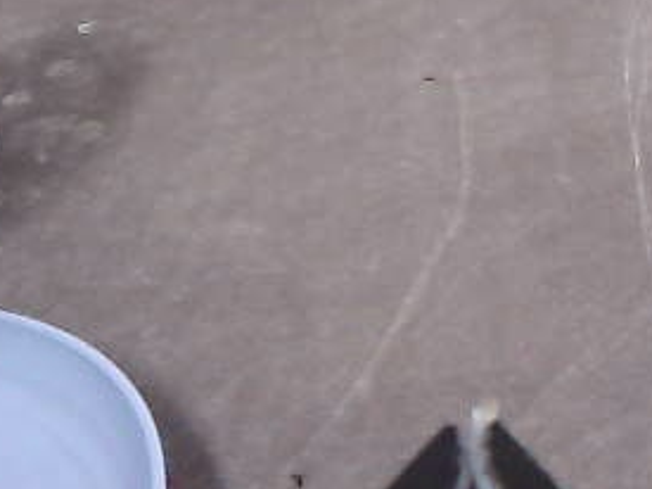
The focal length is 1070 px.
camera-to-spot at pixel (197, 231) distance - 39.5 cm
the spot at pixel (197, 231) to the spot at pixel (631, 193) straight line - 16.0 cm
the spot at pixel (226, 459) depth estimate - 30.1 cm
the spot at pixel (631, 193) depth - 38.8 cm
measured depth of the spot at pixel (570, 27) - 51.7 cm
